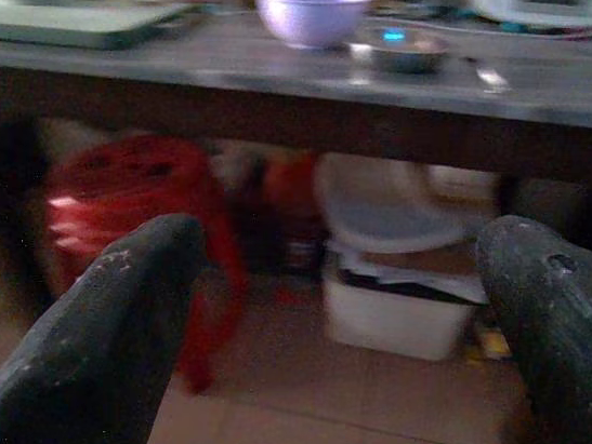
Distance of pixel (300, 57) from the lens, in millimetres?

roughly 567 mm

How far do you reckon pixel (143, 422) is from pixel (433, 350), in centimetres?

roughly 107.8 cm

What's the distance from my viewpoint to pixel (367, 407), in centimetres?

roughly 93.7 cm

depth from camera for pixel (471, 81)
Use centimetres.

roughly 49.8 cm

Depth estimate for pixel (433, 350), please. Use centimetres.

roughly 104.9 cm

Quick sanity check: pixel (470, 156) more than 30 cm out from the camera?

yes

